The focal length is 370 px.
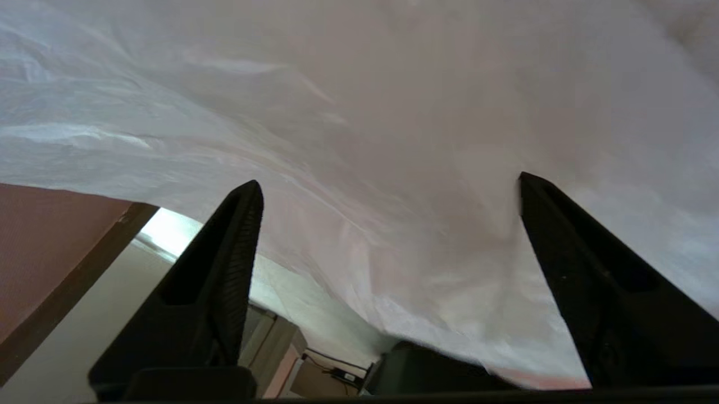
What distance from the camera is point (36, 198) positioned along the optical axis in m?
0.254

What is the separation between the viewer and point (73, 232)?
0.288 m

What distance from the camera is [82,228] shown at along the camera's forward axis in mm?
294

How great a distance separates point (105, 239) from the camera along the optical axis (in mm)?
316
